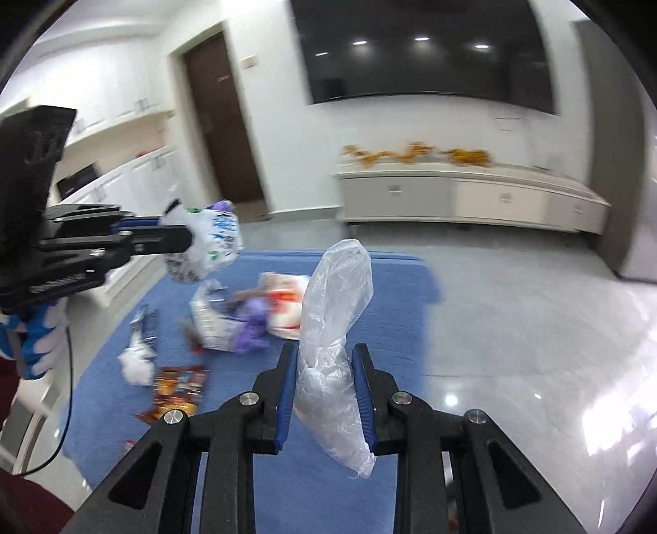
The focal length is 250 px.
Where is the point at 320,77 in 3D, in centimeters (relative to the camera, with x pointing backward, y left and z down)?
(-104.6, 2.0, -115.5)

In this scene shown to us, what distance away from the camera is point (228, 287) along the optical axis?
455 mm

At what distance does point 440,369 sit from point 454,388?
0.08m

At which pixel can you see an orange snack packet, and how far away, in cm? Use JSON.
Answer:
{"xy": [177, 390], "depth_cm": 27.7}

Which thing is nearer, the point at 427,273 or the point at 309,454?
the point at 309,454

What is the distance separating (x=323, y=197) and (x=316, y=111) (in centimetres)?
58.8

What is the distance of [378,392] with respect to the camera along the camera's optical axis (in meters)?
0.08

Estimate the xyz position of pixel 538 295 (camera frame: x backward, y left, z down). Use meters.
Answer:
(-0.835, -0.962, 0.044)

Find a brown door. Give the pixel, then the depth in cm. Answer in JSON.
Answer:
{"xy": [222, 119], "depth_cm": 193.0}

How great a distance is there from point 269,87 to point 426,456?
176.6 cm

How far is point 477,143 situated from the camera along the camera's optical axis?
1.10 meters

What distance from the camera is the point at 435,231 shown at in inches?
54.10

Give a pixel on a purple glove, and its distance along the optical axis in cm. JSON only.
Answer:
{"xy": [251, 325], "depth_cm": 32.4}

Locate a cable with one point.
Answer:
(70, 399)

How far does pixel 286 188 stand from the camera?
1.67 metres

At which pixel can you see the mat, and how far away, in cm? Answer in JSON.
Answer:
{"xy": [390, 321], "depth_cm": 32.5}

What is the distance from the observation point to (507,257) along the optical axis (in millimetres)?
1079

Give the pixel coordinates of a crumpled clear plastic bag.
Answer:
(333, 329)

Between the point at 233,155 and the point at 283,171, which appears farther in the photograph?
the point at 233,155

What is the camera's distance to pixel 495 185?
1.01 metres

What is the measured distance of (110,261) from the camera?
8.8 cm

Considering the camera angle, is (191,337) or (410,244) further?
(410,244)

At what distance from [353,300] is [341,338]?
0.02m
